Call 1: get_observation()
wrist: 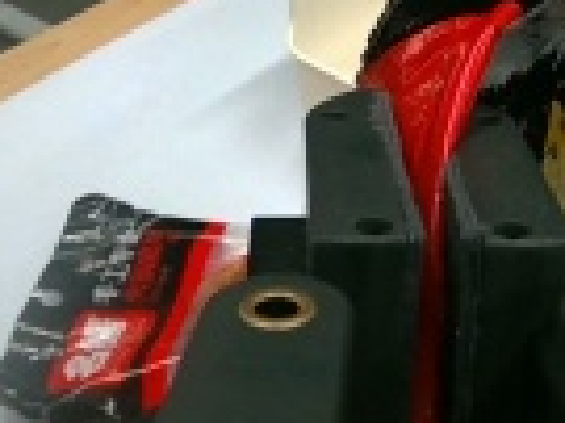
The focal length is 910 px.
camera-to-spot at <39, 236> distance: 415 mm.
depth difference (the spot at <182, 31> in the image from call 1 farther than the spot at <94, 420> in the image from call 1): 226 mm.
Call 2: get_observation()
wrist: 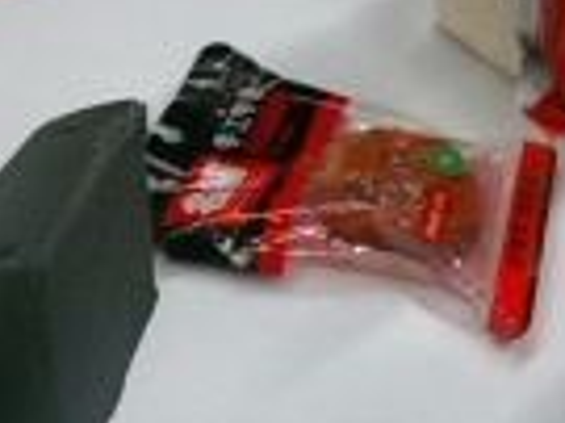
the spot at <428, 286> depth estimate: 325 mm.
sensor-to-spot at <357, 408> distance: 288 mm.
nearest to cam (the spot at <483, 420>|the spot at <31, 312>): The spot at <31, 312>.
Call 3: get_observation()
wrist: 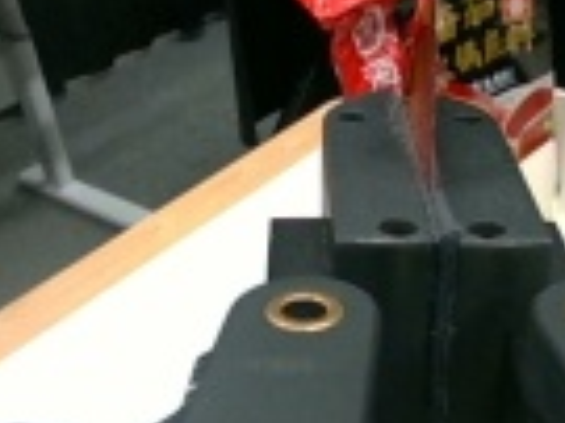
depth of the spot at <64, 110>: 2587 mm.
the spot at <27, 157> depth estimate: 2371 mm.
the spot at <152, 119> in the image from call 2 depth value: 387 mm.
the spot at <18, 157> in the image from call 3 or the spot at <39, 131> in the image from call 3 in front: The spot at <39, 131> in the image from call 3.
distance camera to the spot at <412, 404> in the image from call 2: 290 mm.
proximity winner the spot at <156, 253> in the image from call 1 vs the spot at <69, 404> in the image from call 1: The spot at <69, 404> in the image from call 1.
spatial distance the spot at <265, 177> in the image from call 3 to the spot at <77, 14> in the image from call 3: 2053 mm.
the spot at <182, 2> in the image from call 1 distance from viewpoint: 599 mm.
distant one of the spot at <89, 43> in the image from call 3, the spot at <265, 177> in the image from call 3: The spot at <89, 43> in the image from call 3.
